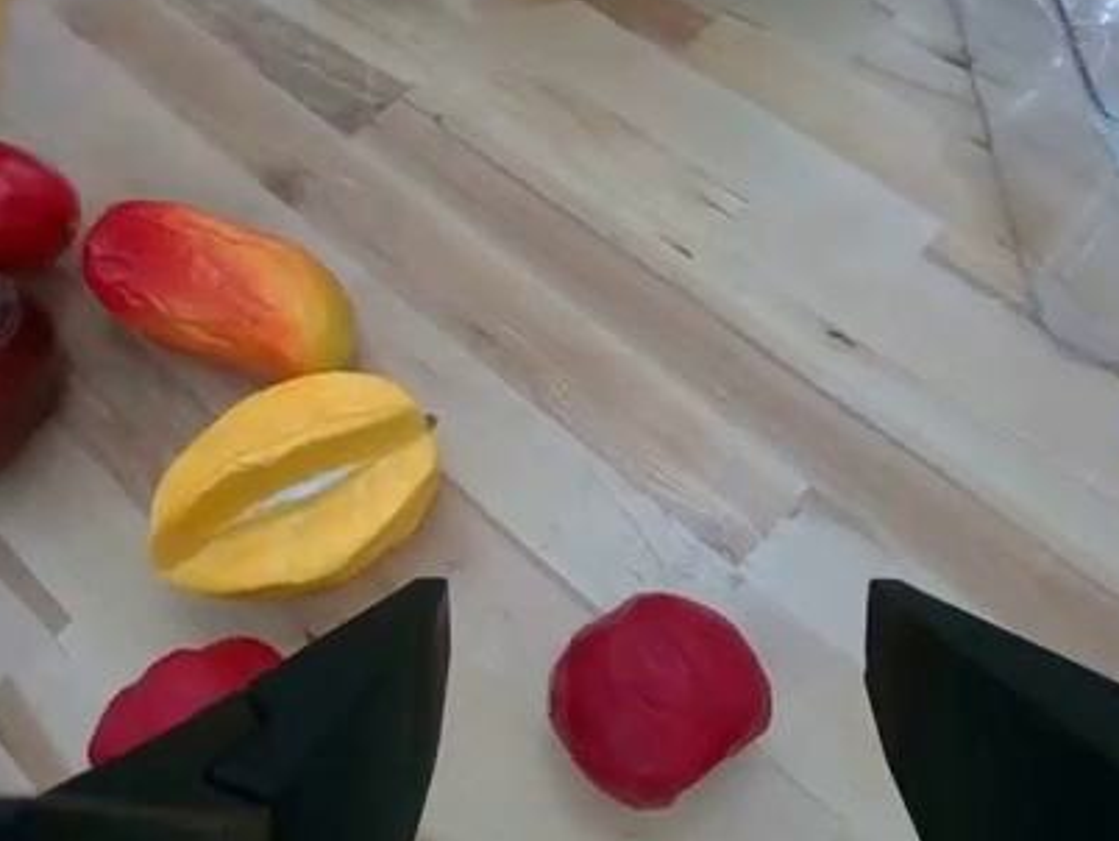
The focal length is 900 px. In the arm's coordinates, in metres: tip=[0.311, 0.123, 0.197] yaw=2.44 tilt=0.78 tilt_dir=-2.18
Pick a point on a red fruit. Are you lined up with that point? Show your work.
Red fruit: pixel (652, 694)
Going straight down, the gripper lands at: (662, 751)
Error right in the image ~ -0.002 m
Error up in the image ~ 0.015 m
Image right, in the arm's axes = (cos(yaw), sin(yaw)) = (cos(2.44), sin(2.44)) = (-0.764, 0.645)
Image up, in the arm's axes = (-sin(yaw), cos(yaw)) = (-0.645, -0.764)
Move = error right * image right + error up * image up = -0.002 * (-0.764, 0.645) + 0.015 * (-0.645, -0.764) = (-0.008, -0.013) m
Target = tip + move = (0.311, 0.123) + (-0.008, -0.013) = (0.303, 0.110) m
Length of the move = sqrt((-0.008)**2 + (-0.013)**2) = 0.015 m
Lined up (within 0.02 m)? 0.015 < 0.02, so yes
